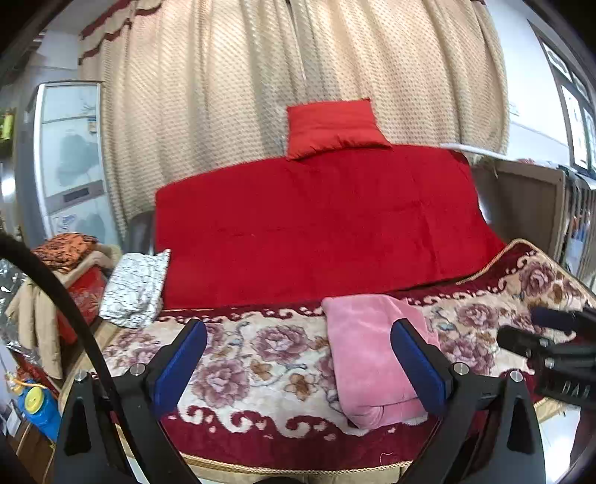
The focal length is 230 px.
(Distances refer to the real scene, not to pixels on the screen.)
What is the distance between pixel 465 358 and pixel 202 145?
126.4 cm

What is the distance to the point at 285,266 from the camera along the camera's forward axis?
2.433 feet

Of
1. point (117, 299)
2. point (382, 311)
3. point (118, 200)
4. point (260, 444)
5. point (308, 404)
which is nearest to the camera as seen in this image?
point (260, 444)

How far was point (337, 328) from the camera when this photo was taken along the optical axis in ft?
1.372

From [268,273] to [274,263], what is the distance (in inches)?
1.48

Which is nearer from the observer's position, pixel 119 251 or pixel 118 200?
pixel 119 251

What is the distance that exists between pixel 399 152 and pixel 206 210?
2.544ft

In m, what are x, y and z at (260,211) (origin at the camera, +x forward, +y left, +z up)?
(0.791, 0.130, 0.159)

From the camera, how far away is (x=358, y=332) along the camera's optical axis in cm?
38.8

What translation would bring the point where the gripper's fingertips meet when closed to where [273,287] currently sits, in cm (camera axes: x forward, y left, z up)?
(59.8, 7.6, -6.3)

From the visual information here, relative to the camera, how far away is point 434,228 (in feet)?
2.230

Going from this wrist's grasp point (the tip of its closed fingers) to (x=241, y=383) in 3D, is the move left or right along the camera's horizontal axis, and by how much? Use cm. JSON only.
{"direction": "left", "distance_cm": 11.0}

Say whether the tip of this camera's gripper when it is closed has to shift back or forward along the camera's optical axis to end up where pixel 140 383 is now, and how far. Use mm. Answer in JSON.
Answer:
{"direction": "back", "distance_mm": 70}

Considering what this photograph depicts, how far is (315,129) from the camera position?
0.820 meters

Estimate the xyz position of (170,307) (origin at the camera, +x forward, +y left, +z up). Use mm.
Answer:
(755, 476, -192)

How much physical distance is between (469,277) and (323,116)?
862mm

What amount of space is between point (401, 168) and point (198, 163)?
91.9cm

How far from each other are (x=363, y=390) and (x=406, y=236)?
1.825ft

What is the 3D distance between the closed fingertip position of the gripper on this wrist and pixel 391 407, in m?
0.274

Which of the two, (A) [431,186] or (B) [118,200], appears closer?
(A) [431,186]

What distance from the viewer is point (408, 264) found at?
67.1 cm

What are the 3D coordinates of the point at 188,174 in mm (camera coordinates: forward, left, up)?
(1011, 549, 414)

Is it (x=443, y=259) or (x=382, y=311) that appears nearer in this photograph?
(x=382, y=311)

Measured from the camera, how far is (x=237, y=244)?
779mm

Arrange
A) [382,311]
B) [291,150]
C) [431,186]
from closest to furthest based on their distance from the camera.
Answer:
[382,311] → [431,186] → [291,150]

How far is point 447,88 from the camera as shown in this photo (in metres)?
0.722

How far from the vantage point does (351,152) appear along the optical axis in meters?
0.767
